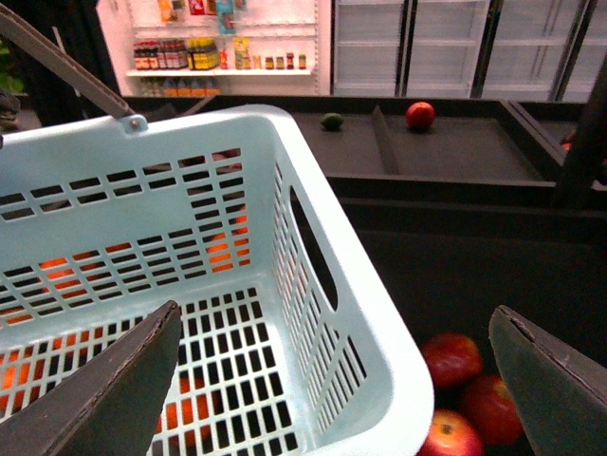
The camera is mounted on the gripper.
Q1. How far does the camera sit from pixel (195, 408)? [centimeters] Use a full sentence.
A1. From the viewpoint of this photo, pixel (195, 408) is 33.2 centimeters away.

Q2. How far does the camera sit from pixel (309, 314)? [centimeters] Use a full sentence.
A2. From the viewpoint of this photo, pixel (309, 314) is 28.6 centimeters away.

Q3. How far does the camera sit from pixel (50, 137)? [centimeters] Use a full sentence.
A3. From the viewpoint of this photo, pixel (50, 137) is 28.3 centimeters away.

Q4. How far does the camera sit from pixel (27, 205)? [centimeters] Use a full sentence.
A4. From the viewpoint of this photo, pixel (27, 205) is 30.6 centimeters away.

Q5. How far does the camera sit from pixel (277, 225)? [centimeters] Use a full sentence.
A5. From the viewpoint of this photo, pixel (277, 225) is 35.9 centimeters away.

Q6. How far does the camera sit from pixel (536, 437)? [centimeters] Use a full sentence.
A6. From the viewpoint of this photo, pixel (536, 437) is 8.4 centimeters away.

